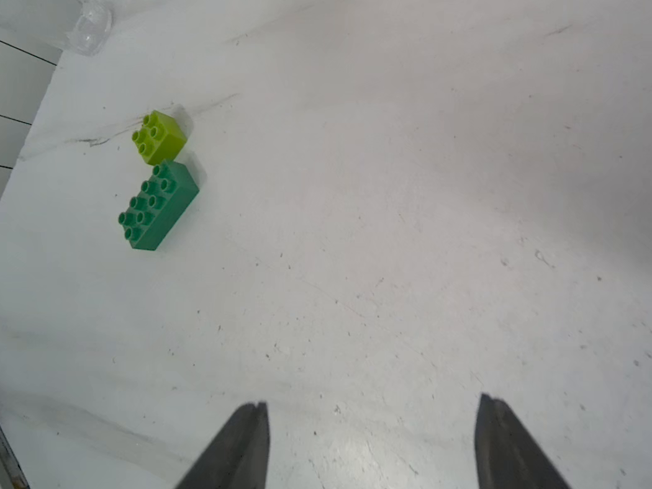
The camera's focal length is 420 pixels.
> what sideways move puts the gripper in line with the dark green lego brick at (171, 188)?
About 6.0 inches to the left, I think.
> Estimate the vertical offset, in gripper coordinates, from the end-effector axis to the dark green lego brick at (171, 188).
It's 2.1 inches down in the gripper's frame.
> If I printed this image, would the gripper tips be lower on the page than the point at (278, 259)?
Yes.
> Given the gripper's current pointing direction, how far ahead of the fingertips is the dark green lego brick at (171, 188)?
Estimated 8.7 inches.
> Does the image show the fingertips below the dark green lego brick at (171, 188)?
Yes.
